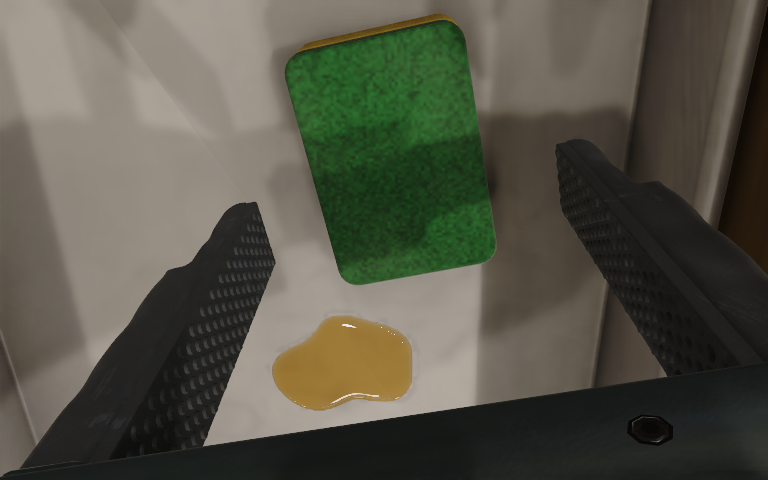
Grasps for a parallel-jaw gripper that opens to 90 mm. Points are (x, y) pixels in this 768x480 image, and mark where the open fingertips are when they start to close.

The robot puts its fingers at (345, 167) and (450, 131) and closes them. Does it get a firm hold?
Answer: No

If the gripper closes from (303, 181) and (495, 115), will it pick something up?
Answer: Yes

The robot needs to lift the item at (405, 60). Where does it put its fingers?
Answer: [[293, 168], [503, 125]]

